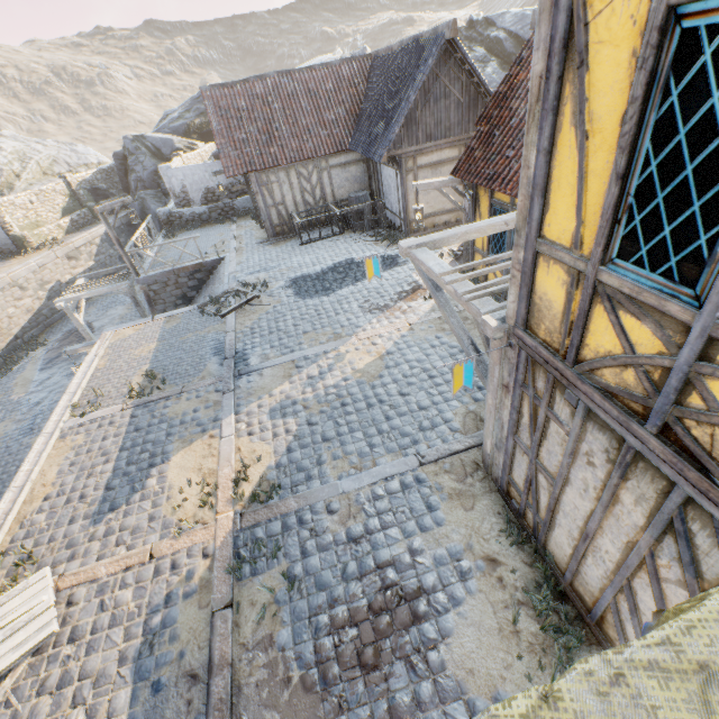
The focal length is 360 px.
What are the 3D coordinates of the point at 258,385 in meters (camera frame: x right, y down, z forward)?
(-2.40, 0.63, 8.57)

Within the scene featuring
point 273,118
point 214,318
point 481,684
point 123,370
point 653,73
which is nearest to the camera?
point 653,73

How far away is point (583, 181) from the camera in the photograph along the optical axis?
2.44 m

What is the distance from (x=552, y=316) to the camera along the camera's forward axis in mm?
3182

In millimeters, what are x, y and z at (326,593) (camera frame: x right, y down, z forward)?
(-447, 3159, 4848)

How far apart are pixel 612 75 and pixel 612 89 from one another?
0.07 meters

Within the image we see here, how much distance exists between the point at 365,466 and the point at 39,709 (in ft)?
16.5

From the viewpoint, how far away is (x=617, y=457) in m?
2.96

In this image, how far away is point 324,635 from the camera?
4.49 m

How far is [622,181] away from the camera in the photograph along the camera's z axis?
2.19 m

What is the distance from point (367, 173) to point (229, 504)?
15.3 metres

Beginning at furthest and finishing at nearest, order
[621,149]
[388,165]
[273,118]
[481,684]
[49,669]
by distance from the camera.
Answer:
[273,118], [388,165], [49,669], [481,684], [621,149]

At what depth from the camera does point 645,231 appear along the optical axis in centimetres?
216

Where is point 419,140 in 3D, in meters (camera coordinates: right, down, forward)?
(2.08, -7.55, 12.43)

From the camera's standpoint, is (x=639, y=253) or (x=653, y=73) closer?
(x=653, y=73)

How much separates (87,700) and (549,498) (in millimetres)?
6078

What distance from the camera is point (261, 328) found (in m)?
10.7

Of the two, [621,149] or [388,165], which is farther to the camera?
[388,165]

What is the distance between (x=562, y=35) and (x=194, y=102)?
3871 centimetres

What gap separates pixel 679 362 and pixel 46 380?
22.0 metres

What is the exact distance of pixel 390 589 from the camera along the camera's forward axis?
4.77 meters

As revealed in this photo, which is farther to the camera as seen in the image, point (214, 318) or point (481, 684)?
point (214, 318)

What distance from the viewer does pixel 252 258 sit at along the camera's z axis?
15406 mm
